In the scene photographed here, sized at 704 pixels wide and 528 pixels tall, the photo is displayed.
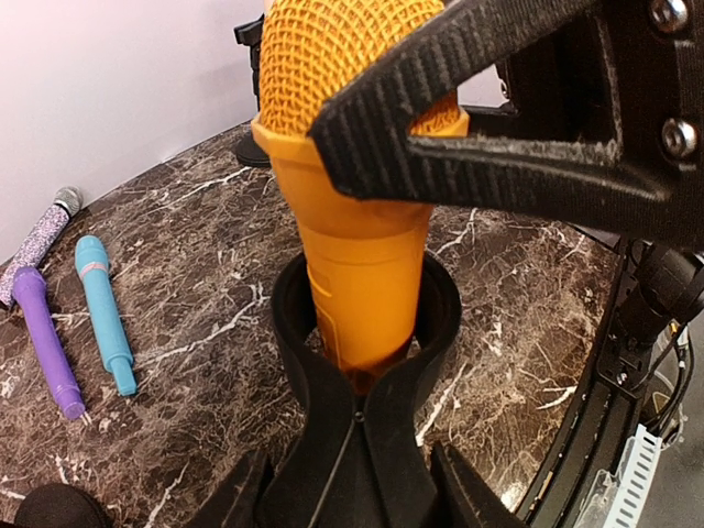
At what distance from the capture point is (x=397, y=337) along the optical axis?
11.0cm

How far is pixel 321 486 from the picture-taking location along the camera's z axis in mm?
71

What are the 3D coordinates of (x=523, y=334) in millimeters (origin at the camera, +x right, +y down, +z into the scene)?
(196, 75, 375)

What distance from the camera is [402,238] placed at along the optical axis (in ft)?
0.272

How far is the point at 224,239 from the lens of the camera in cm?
47.1

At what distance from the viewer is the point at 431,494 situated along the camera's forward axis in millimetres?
68

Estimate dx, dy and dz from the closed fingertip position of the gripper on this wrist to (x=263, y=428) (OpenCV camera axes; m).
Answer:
(-0.072, 0.089, 0.214)

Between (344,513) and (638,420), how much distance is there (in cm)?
41.0

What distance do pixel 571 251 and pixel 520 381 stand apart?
239 millimetres

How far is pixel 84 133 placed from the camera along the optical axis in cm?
48.4

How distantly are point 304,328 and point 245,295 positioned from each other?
30.3 cm

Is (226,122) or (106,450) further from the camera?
(226,122)

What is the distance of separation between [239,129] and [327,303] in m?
0.679

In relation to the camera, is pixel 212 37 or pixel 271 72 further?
pixel 212 37

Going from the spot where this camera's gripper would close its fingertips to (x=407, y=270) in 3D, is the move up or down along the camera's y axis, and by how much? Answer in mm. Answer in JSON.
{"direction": "up", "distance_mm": 53}

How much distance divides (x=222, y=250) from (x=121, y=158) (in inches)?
12.16

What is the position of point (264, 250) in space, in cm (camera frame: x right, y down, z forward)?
(-9.6, -1.9, 45.7)

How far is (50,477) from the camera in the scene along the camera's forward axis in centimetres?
24.4

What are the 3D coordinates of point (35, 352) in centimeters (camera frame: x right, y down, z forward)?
(-36.4, 10.3, 33.7)

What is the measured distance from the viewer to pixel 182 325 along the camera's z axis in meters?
0.378

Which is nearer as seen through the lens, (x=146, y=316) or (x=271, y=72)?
(x=271, y=72)

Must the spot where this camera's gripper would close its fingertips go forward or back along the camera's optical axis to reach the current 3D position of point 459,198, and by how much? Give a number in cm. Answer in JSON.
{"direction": "back", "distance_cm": 3.5}

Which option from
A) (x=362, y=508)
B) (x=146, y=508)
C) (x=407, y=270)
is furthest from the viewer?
(x=146, y=508)

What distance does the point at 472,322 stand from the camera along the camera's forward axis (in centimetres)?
38.7

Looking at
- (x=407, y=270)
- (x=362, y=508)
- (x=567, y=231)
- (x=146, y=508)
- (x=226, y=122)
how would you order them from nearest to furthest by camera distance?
(x=362, y=508) < (x=407, y=270) < (x=146, y=508) < (x=567, y=231) < (x=226, y=122)

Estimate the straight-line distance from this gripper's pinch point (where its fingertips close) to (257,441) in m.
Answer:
0.239

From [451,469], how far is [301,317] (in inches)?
2.65
